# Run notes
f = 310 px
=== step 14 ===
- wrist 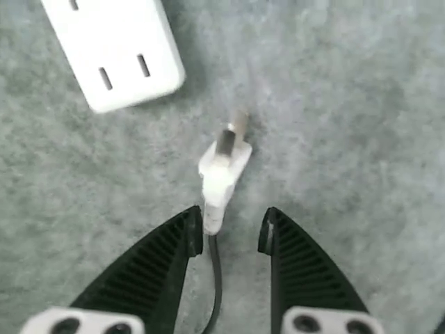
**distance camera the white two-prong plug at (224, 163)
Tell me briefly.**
Approximately 11.2 centimeters.

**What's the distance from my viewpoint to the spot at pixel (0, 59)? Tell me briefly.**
11.0 centimeters or so.

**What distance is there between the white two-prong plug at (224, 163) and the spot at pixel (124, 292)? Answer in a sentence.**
My estimate is 5.2 centimeters.

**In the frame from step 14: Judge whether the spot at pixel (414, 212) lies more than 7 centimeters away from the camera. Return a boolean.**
True

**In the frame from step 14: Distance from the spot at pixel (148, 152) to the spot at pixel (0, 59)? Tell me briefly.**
Somewhere around 6.0 centimeters.

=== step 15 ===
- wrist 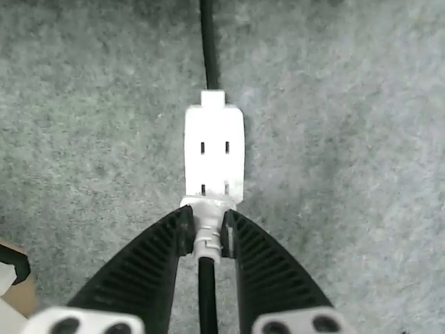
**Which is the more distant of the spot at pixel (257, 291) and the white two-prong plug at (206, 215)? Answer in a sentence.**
The white two-prong plug at (206, 215), it's more distant.

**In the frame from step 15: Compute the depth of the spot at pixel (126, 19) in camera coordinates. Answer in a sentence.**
It's roughly 14.5 centimeters from the lens.

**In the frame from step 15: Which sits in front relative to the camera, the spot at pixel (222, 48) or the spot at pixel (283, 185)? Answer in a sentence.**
The spot at pixel (222, 48) is closer to the camera.

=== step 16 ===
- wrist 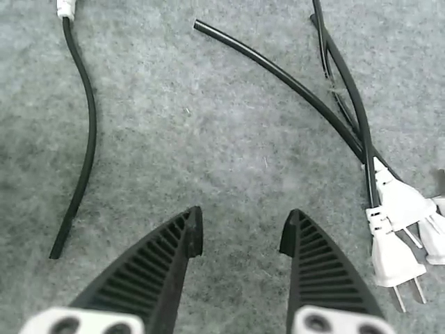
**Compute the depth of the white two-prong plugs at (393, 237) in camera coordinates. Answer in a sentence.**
That's 16.4 centimeters.

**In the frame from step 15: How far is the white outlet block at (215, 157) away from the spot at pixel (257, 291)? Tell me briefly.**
Roughly 7.6 centimeters in a straight line.

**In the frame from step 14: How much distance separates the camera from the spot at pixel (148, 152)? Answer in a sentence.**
The spot at pixel (148, 152) sits about 12.7 centimeters away.

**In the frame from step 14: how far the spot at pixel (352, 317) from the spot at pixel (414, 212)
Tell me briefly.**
Close to 9.2 centimeters.

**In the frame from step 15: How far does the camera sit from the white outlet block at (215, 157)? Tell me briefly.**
15.2 centimeters, roughly.

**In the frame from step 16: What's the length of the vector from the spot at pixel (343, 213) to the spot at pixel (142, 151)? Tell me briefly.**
~11.4 centimeters

